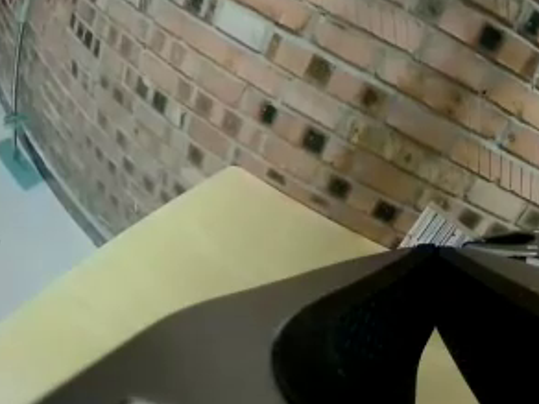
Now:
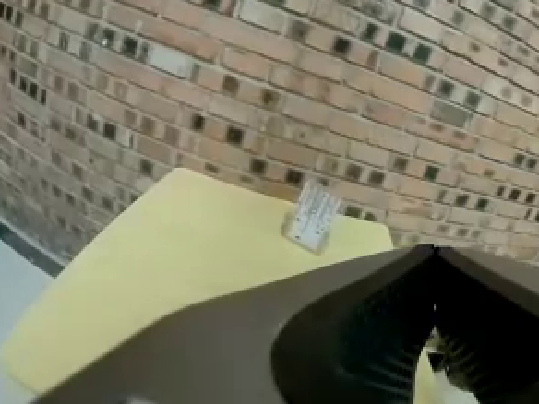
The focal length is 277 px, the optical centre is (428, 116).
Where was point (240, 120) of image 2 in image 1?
[325, 122]
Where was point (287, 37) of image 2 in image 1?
[411, 14]
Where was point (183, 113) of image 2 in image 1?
[250, 97]
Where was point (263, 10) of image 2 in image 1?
out of view
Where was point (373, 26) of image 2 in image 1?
out of view
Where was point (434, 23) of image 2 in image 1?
out of view
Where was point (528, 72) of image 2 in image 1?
out of view
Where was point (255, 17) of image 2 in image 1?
out of view
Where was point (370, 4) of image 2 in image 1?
out of view
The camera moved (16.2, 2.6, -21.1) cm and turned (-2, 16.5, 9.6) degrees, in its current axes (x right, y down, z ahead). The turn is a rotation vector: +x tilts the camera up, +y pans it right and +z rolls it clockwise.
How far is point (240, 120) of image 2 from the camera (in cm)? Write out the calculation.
In image 1: (325, 122)
Lens distortion: too large to triangulate
Estimated depth ≈ 61.3 cm
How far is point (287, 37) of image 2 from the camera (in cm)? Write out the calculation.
In image 1: (411, 14)
Lens distortion: too large to triangulate
Estimated depth ≈ 60.3 cm
